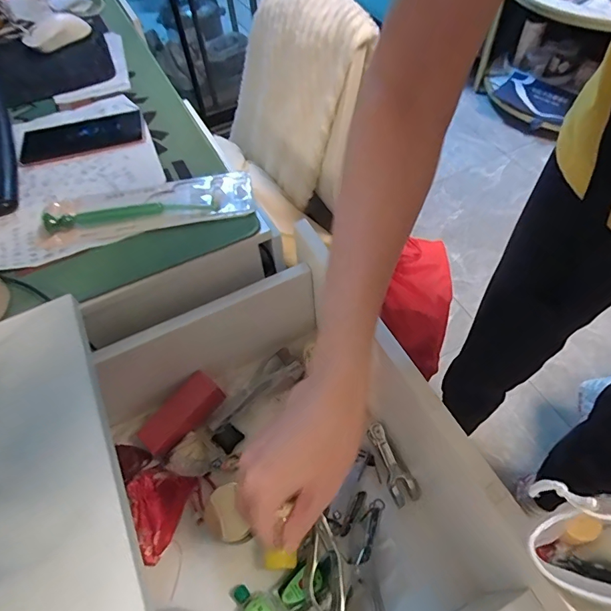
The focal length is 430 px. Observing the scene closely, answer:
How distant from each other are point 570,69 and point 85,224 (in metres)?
2.044

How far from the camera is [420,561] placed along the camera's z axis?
406 mm

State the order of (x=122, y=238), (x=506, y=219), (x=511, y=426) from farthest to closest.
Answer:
(x=506, y=219), (x=511, y=426), (x=122, y=238)

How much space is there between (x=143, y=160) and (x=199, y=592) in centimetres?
48.3

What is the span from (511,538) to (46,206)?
60.6 centimetres

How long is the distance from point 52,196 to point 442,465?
53.5cm

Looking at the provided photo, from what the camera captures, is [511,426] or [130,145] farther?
[511,426]

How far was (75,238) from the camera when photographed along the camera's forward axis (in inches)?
18.13

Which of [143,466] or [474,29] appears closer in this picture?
[474,29]

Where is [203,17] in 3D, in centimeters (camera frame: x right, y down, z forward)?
(-43.8, -124.0, 184.1)

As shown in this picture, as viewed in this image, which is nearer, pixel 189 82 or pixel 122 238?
pixel 122 238

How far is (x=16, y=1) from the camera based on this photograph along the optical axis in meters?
0.802

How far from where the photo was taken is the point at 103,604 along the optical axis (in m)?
0.271

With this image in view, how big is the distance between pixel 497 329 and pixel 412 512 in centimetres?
30.6

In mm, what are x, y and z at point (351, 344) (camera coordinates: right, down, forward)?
(30, 25, 278)

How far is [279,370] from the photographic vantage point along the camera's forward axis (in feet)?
1.629

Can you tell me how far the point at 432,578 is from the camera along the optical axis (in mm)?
398

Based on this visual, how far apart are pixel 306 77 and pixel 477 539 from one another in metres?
0.600

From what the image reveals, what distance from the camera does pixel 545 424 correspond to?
1.067 m

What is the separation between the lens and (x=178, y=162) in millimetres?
540

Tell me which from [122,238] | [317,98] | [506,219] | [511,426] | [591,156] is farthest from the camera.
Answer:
[506,219]

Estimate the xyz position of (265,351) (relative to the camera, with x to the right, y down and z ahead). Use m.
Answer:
(-0.050, 0.058, 0.532)

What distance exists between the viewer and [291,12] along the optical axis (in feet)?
2.000
